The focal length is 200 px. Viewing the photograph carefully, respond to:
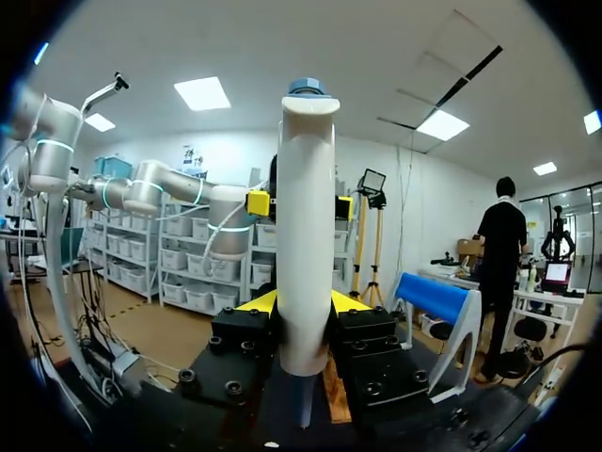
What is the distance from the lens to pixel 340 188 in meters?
2.64

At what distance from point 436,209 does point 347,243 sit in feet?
5.82

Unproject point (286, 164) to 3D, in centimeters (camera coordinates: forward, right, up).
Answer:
(7.7, -0.7, 2.2)

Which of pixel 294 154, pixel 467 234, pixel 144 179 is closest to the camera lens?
pixel 294 154

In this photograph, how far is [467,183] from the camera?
2.82m

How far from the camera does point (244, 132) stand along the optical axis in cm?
267.9

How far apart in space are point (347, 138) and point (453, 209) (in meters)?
2.21

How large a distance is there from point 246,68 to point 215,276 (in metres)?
2.18

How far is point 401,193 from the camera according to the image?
2.70 m

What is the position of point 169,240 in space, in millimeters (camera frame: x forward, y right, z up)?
(2413, -1977, -299)

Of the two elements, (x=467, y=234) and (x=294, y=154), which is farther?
(x=467, y=234)

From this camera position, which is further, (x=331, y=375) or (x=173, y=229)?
(x=173, y=229)

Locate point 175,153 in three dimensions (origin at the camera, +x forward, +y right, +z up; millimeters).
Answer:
(2595, -2097, 1071)

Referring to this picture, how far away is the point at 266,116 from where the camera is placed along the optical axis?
2.38m

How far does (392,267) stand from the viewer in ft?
8.47

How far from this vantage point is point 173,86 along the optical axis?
1.55 meters

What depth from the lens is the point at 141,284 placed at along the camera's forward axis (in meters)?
1.86

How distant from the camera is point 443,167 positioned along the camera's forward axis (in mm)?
2811

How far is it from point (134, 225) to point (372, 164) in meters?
3.50

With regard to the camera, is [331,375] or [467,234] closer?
[331,375]

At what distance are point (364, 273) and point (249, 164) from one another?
85.67 inches

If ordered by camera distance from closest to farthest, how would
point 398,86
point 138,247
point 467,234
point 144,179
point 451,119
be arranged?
point 144,179 < point 398,86 < point 451,119 < point 138,247 < point 467,234

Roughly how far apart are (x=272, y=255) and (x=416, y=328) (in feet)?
6.76
